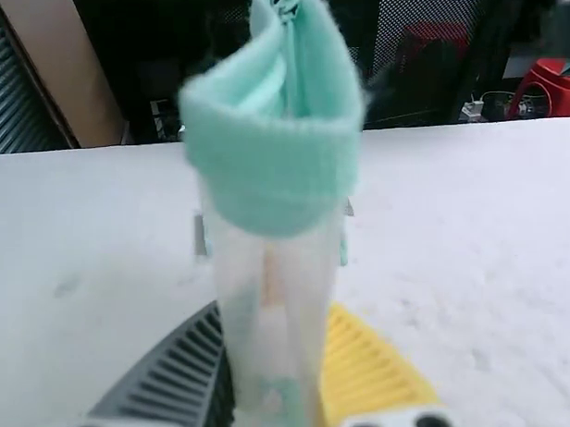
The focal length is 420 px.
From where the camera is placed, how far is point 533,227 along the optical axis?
1.179 feet

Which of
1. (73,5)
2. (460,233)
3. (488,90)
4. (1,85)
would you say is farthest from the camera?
(488,90)

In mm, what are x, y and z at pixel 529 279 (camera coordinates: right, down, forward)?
(184, 50, 314)

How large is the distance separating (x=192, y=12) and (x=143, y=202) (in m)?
0.256

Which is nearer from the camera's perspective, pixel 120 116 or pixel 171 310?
pixel 171 310

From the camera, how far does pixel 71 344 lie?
274mm

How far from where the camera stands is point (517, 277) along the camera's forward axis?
316mm

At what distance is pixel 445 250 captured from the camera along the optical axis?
339mm

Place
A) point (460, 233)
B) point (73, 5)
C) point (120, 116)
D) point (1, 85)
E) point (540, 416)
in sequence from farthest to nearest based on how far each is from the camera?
point (120, 116), point (73, 5), point (1, 85), point (460, 233), point (540, 416)

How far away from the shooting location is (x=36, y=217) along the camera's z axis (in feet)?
1.222

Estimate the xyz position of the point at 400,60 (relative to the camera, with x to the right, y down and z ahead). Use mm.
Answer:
(164, -218, 594)

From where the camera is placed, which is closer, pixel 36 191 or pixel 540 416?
pixel 540 416

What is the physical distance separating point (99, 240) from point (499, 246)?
330 mm

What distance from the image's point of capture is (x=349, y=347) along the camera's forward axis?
0.102m

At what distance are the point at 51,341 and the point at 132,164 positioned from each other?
0.684 ft

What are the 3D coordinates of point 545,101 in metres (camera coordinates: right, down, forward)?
(0.996, -0.430, 1.589)

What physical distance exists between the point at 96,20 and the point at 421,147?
3.928 feet

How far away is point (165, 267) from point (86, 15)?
45.71 inches

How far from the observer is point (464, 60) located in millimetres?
605

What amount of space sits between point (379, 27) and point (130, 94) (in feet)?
3.753

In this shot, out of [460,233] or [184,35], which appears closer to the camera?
[460,233]

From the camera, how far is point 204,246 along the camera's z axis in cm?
34.4

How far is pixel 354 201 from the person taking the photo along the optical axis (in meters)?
0.391
